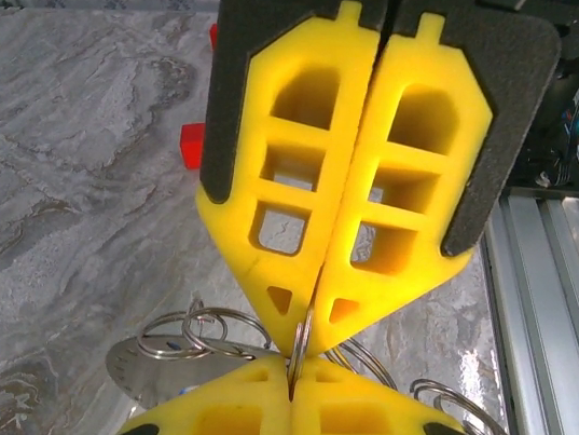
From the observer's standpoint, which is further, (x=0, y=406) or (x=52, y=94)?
(x=52, y=94)

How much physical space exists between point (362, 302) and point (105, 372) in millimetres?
237

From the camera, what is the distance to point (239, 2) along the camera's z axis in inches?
2.59

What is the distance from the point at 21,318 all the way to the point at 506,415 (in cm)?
31.7

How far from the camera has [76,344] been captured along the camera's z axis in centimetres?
27.5

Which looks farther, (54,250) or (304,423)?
(54,250)

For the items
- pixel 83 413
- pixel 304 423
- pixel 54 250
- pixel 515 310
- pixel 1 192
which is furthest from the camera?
pixel 1 192

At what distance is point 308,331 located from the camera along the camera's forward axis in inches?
3.20

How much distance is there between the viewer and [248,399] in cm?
7.1

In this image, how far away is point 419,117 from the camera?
0.250 ft

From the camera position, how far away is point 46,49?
1.829ft

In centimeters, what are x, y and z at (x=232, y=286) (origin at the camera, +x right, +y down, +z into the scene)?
(-4.1, 4.9, 30.1)

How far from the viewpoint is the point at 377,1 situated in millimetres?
65

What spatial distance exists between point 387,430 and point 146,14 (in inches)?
26.77

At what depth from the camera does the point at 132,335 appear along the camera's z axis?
0.914 ft

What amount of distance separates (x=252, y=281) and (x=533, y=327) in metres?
0.261

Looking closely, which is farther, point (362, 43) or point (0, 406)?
point (0, 406)

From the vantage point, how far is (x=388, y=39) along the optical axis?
0.223 feet

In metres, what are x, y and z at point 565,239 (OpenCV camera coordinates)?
(0.208, 0.016, 0.319)

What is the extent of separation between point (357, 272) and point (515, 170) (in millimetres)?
332

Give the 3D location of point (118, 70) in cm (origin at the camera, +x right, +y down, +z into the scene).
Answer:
(-20.9, -17.8, 51.0)

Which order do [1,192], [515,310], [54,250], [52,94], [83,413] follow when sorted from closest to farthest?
[83,413] < [515,310] < [54,250] < [1,192] < [52,94]

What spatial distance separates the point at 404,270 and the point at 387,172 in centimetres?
1.8
